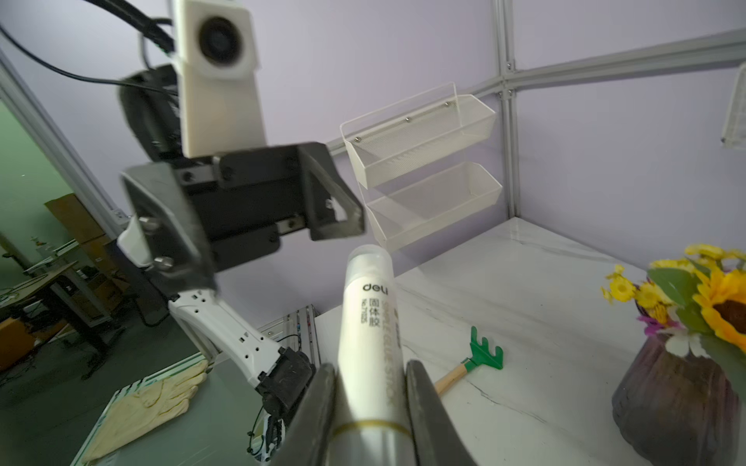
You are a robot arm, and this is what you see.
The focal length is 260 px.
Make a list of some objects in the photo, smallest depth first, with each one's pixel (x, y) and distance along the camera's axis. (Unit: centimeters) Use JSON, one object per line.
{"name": "green toy rake", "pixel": [481, 355], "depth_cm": 50.1}
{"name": "beige glove", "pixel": [136, 414], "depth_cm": 64.6}
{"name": "white wall basket", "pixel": [386, 144], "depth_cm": 67.5}

